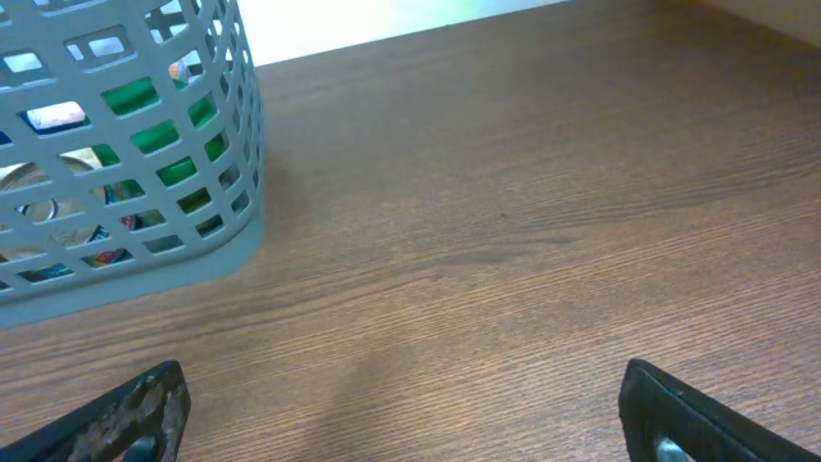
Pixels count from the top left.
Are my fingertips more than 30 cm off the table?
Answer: no
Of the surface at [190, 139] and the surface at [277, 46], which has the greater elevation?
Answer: surface at [190, 139]
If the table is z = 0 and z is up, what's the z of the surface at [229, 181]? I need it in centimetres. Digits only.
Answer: 6.1
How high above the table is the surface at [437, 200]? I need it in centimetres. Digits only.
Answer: 0.0
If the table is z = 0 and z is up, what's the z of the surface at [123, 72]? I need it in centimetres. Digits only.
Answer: 15.4
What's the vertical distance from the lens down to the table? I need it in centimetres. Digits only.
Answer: 22.6
